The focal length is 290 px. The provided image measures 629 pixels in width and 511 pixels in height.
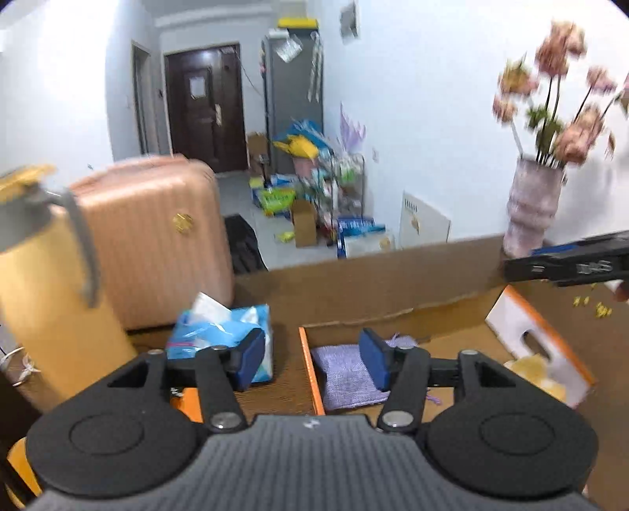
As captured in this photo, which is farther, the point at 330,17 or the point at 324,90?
the point at 324,90

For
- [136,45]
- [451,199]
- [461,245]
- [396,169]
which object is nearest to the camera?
[461,245]

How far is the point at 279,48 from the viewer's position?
2269 millimetres

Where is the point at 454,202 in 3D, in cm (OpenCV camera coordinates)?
(61.8, -26.2, 116.3)

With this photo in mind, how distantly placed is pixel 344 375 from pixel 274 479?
296 millimetres

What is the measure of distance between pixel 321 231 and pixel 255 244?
4.105 feet

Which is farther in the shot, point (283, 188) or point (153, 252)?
point (283, 188)

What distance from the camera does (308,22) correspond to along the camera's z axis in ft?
7.42

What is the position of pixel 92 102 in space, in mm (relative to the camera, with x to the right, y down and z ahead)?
(-1845, -1338, 1641)

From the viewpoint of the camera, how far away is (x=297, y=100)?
2594mm

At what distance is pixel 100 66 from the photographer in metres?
1.51

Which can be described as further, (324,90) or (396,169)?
(324,90)

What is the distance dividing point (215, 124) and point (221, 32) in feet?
5.00

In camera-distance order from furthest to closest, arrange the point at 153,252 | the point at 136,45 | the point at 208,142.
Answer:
the point at 208,142 → the point at 136,45 → the point at 153,252

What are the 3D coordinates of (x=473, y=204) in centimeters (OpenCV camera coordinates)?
(64.7, -23.5, 104.3)

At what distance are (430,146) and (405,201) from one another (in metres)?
0.37

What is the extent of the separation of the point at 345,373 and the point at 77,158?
2.77 metres

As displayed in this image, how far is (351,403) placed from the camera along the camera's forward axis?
0.30 m

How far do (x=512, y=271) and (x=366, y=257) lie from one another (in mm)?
436

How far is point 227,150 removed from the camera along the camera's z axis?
13.936 feet

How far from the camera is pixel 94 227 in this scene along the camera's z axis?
12.40 inches

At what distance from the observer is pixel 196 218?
0.36 m

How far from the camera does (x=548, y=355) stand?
29.1 cm
